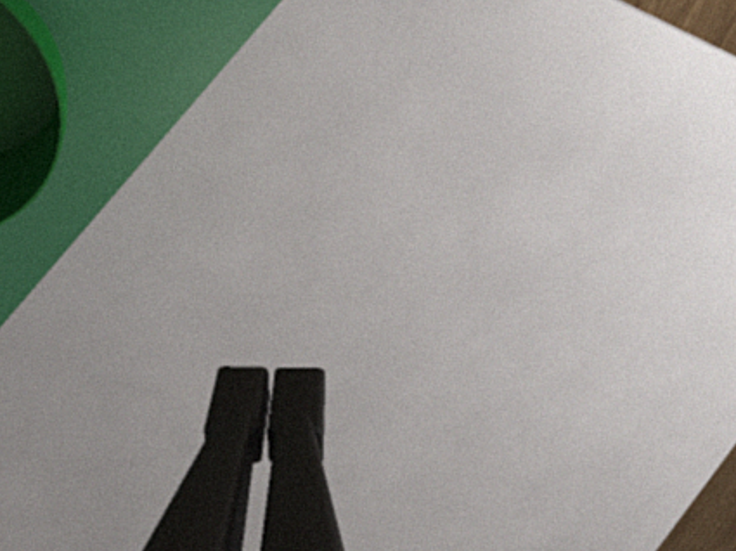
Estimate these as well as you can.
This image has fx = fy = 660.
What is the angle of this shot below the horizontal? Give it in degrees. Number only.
58

